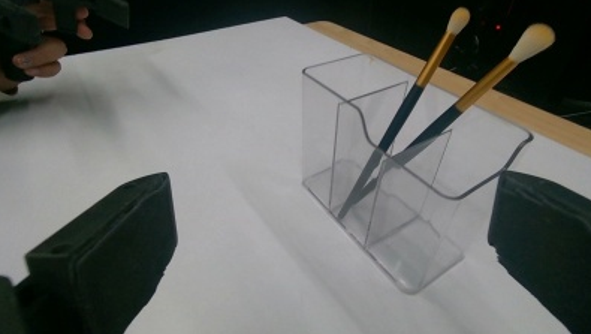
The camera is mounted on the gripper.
Q: i need the depth for the spot at (391, 161)
Measure in cm.
A: 17.0 cm.
Q: Checking: how far is the spot at (320, 201) from my camera right now in cm?
A: 26.1 cm.
Q: how far away is the spot at (63, 192) from the camera in this shot
Measure in cm.
A: 27.3 cm.
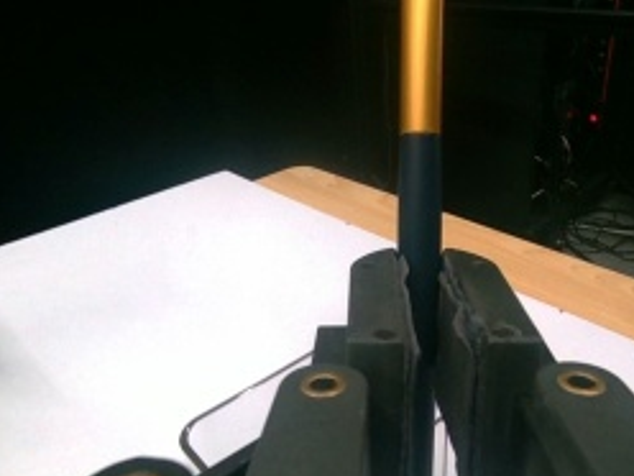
Q: i need the depth for the spot at (563, 464)
Measure in cm.
A: 5.7 cm.
Q: Checking: how far is the spot at (83, 426) from my camera right now in cm?
A: 29.8 cm.
Q: how far away is the spot at (52, 469) from the camera in this shot
Measure in cm.
A: 27.5 cm.
